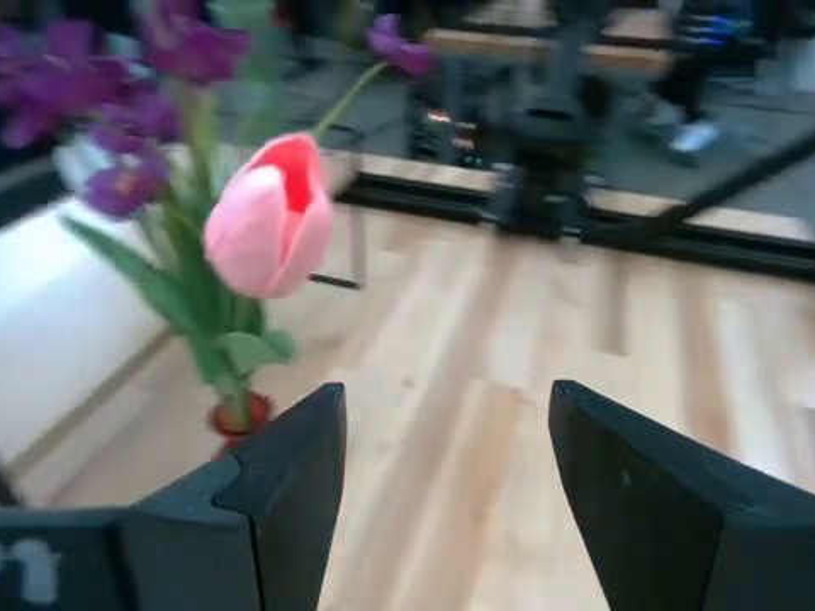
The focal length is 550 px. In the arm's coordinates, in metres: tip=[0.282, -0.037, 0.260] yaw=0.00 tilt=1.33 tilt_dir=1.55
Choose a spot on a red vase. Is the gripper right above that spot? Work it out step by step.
Red vase: pixel (224, 423)
Going straight down, the gripper lands: below the image
Offset right in the image: about -0.104 m
Offset up in the image: about 0.152 m
Image right, in the arm's axes = (cos(yaw), sin(yaw)) = (cos(0.00), sin(0.00)) = (1.000, 0.000)
Image up, in the arm's axes = (-sin(yaw), cos(yaw)) = (0.000, 1.000)
Move = offset right * image right + offset up * image up = -0.104 * (1.000, 0.000) + 0.152 * (0.000, 1.000) = (-0.104, 0.152) m
Goal = tip + move = (0.282, -0.037) + (-0.104, 0.152) = (0.178, 0.115) m
Distance to move = sqrt((-0.104)^2 + 0.152^2) = 0.184 m
Lined up (within 0.02 m)? 0.184 >= 0.02, so no
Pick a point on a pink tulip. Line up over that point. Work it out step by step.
Pink tulip: pixel (270, 219)
Going straight down, the gripper lands: below the image
Offset right in the image: about -0.042 m
Offset up in the image: about 0.034 m
Image right, in the arm's axes = (cos(yaw), sin(yaw)) = (cos(0.00), sin(0.00)) = (1.000, 0.000)
Image up, in the arm's axes = (-sin(yaw), cos(yaw)) = (0.000, 1.000)
Move = offset right * image right + offset up * image up = -0.042 * (1.000, 0.000) + 0.034 * (0.000, 1.000) = (-0.042, 0.034) m
Goal = tip + move = (0.282, -0.037) + (-0.042, 0.034) = (0.240, -0.003) m
Distance to move = sqrt((-0.042)^2 + 0.034^2) = 0.054 m
Lined up before moving (within 0.02 m)? 0.054 >= 0.02, so no
